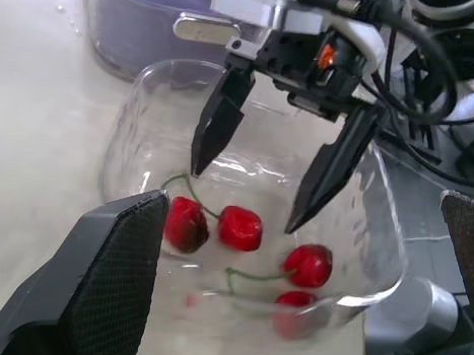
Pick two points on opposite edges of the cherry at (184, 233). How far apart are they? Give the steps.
Real size: about 3.0 cm
Opposite edges: (178, 251), (196, 203)
Size in pixels = sqrt((196 - 178)^2 + (251 - 203)^2) = 51 px
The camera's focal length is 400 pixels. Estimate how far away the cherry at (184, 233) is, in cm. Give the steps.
Depth = focal length * real size / size in pixels = 400 * 3.0 / 51 = 23.5 cm
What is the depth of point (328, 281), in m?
0.258
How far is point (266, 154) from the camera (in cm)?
32.4
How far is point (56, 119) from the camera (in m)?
0.268
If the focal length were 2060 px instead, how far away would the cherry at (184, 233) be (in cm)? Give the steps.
Depth = focal length * real size / size in pixels = 2060 * 3.0 / 51 = 121.2 cm
